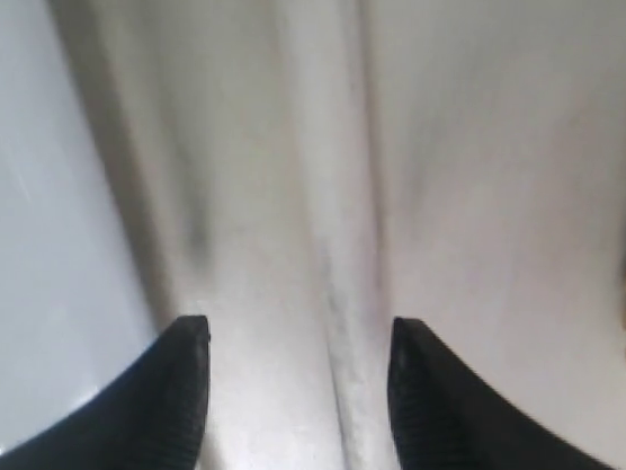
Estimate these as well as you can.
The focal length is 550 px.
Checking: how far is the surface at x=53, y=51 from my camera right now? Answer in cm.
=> 9.6 centimeters, roughly.
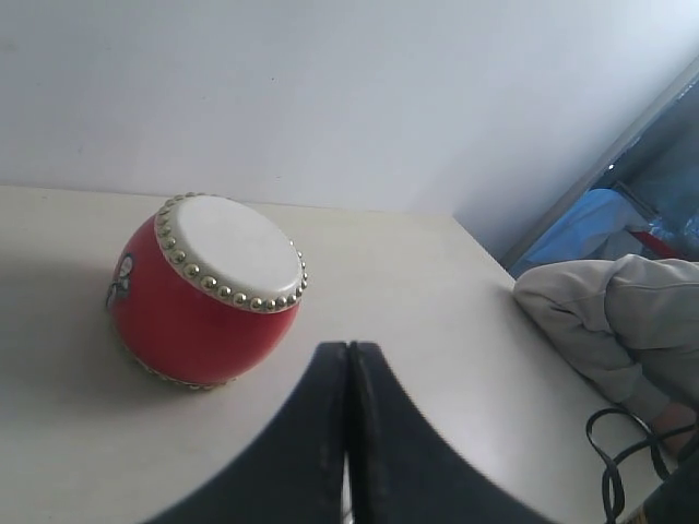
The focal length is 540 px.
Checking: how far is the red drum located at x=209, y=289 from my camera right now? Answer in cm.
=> 36.2 centimeters, roughly.
